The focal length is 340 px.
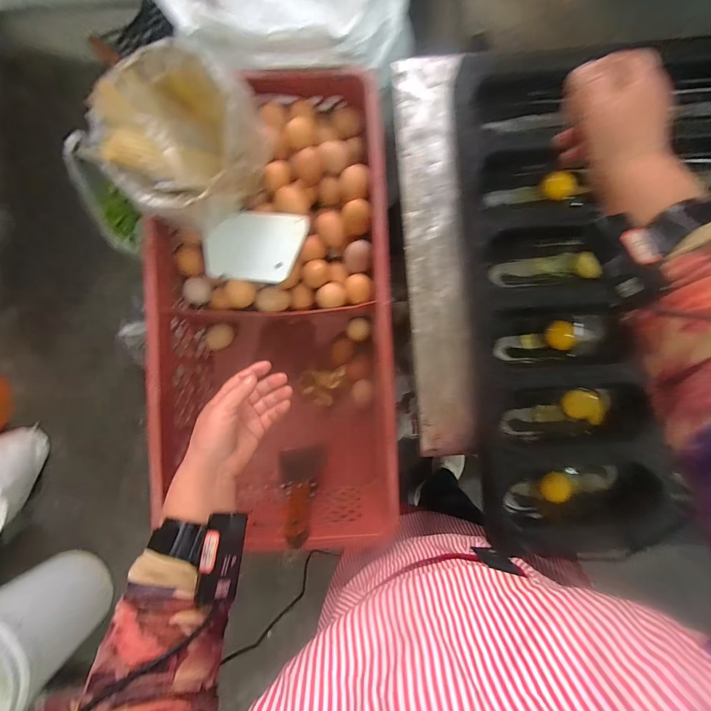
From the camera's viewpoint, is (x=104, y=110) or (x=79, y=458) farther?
(x=79, y=458)

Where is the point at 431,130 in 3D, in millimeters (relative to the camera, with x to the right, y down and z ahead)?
(102, -302, 452)

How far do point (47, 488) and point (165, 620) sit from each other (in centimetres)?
129.3

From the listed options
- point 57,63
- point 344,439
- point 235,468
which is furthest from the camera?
point 57,63

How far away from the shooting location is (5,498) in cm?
101.8

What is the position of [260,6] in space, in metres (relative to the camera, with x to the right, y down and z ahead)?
(-0.145, -0.531, 0.515)

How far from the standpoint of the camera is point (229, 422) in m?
0.36

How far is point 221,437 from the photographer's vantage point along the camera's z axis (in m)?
0.35

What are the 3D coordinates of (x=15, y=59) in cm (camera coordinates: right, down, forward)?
(-112.0, -97.6, 111.4)

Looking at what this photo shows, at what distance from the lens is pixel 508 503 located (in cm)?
42.9

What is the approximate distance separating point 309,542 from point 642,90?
577 mm

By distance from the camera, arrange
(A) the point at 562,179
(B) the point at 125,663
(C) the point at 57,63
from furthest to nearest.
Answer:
(C) the point at 57,63 > (A) the point at 562,179 > (B) the point at 125,663

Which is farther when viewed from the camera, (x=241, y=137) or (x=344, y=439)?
(x=344, y=439)

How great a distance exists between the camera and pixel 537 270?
430 mm

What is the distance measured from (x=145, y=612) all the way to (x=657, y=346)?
0.46 metres

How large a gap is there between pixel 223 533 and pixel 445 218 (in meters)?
0.44

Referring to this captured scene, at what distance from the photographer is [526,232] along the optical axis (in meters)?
0.40

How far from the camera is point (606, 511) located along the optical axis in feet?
1.40

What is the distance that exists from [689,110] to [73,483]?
1897 mm

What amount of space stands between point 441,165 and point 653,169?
0.816ft

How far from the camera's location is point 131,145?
1.324 feet

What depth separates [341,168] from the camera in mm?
506

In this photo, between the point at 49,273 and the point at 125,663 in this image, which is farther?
the point at 49,273
